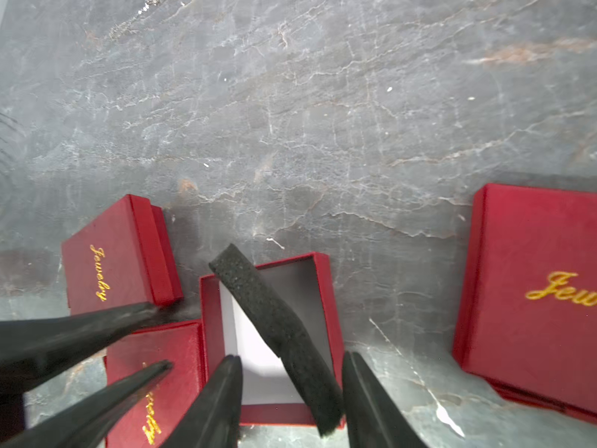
**Question:** pixel (28, 326) or pixel (520, 39) nearer to camera
**Answer:** pixel (28, 326)

**Question:** pixel (48, 72) or pixel (382, 408) nearer to camera
**Answer:** pixel (382, 408)

**Question:** pixel (163, 239) or pixel (125, 123) nearer to camera
**Answer:** pixel (163, 239)

**Question:** Estimate the distance from the camera to pixel (552, 354).
**Answer:** about 10.8 cm

